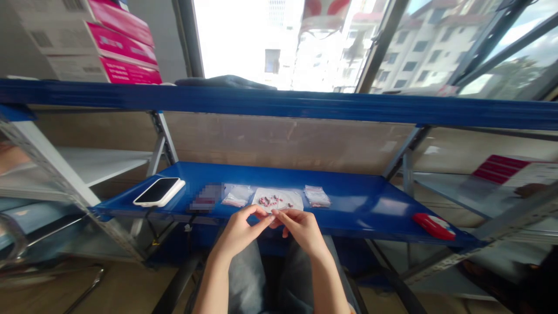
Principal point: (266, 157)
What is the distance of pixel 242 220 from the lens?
25.7cm

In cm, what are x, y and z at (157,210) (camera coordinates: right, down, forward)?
(-32.8, 21.3, 42.0)

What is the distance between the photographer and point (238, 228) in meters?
0.244

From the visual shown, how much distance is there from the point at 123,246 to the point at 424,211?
1201 mm

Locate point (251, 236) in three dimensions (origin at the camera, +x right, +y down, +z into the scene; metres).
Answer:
(-0.026, 0.184, 0.244)

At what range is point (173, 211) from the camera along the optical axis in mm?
470

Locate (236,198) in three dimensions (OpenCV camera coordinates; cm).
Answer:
(-10.3, 18.3, 47.5)

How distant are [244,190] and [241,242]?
285mm

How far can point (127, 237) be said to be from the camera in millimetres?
555

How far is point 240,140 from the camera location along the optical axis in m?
1.269

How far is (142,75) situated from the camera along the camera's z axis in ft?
0.923

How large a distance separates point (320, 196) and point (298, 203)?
9.5cm

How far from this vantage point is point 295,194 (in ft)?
1.726

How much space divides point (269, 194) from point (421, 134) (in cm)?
73.4

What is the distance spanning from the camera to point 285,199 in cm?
49.3

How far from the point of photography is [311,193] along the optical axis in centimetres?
52.7
